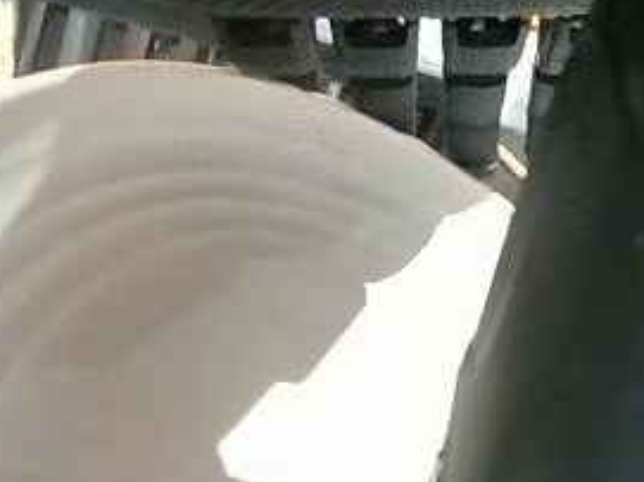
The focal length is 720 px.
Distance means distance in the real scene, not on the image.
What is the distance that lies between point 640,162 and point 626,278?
10 mm

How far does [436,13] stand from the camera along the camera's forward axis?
0.283 ft

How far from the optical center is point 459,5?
84mm

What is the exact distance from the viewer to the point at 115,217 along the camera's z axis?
0.141 metres

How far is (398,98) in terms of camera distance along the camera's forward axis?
133 millimetres

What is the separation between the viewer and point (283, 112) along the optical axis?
0.138m

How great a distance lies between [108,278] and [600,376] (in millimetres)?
106

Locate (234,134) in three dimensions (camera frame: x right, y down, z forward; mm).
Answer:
(-16, -20, 140)

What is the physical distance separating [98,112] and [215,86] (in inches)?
0.75

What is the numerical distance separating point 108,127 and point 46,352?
0.045 meters

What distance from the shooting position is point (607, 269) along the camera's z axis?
0.193ft

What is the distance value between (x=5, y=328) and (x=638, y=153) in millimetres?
119

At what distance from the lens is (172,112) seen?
0.134 metres

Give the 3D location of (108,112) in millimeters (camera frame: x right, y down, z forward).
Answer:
(-35, -21, 129)

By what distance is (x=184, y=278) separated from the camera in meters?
0.153

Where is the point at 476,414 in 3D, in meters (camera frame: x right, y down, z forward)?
(0.016, 0.019, 0.077)

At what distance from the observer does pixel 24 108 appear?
0.399 ft
